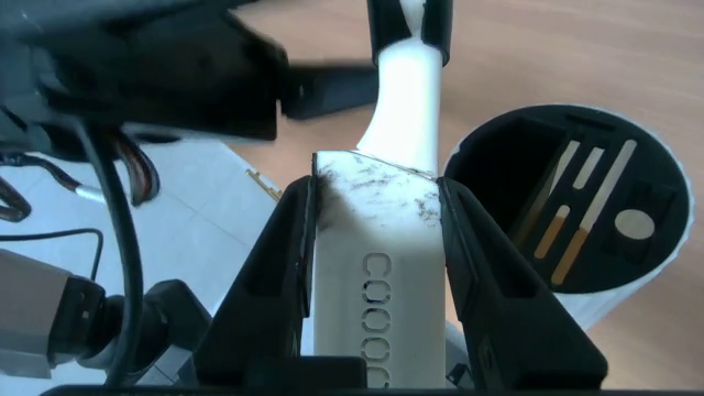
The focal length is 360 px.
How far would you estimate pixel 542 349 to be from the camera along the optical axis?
0.068 metres

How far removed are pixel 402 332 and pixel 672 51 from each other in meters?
0.629

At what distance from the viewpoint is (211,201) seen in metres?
1.185

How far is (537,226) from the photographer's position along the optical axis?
234 mm

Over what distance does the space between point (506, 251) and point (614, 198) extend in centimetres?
18.6

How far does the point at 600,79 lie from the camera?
1.679ft

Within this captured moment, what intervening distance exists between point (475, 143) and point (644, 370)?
27.8 centimetres

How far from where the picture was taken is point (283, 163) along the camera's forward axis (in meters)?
0.627

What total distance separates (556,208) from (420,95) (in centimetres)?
16.2

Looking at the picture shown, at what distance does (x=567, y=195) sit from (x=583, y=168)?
0.023 m

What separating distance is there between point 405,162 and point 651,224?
0.619 feet

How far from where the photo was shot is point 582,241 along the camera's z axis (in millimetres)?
221

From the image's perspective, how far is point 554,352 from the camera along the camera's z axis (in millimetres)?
67

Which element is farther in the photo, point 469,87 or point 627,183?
point 469,87

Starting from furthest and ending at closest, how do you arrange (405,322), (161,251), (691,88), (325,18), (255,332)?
(161,251), (325,18), (691,88), (405,322), (255,332)

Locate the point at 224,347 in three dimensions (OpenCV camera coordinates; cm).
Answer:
(-2.3, 2.8, 6.6)

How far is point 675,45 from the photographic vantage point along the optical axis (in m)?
0.501

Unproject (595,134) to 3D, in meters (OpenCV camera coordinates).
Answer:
(0.173, -0.043, 0.249)

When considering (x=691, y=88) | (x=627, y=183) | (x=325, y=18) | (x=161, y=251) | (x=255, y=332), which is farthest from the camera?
(x=161, y=251)

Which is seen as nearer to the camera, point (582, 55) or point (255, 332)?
point (255, 332)

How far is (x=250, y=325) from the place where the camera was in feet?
0.234

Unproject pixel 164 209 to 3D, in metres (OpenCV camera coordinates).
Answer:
(-0.565, 0.043, 1.099)

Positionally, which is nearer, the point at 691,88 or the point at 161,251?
the point at 691,88
